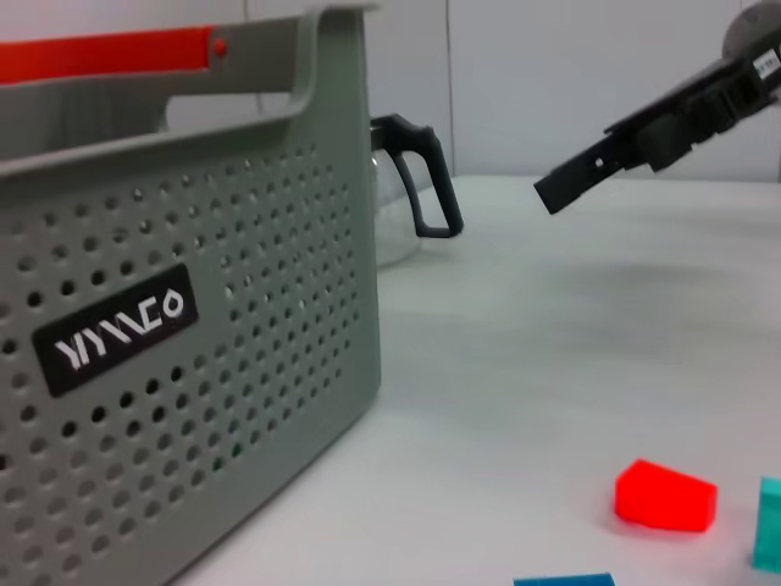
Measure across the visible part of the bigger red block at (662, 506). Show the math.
Actual span ~ 2.2 cm
Edges: (658, 527), (672, 470)
Span in pixels = sqrt((672 - 658)**2 + (527 - 470)**2) = 59 px
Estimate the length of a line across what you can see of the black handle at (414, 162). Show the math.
Actual span ~ 11.1 cm
Edges: (390, 115), (453, 236)
Span in pixels = sqrt((453 - 390)**2 + (236 - 115)**2) = 136 px
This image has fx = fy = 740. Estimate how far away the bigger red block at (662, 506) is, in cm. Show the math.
Depth = focal length * actual span / span in pixels = 740 * 2.2 / 59 = 27.6 cm
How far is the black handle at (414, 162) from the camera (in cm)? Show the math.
Depth = focal length * actual span / span in pixels = 740 * 11.1 / 136 = 60.4 cm
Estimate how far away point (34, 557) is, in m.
0.219
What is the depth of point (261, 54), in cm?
39.7
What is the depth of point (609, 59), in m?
0.857
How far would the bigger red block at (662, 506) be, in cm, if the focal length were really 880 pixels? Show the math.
Depth = focal length * actual span / span in pixels = 880 * 2.2 / 59 = 32.8 cm
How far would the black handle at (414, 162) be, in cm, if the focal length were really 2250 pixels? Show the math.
Depth = focal length * actual span / span in pixels = 2250 * 11.1 / 136 = 183.6 cm
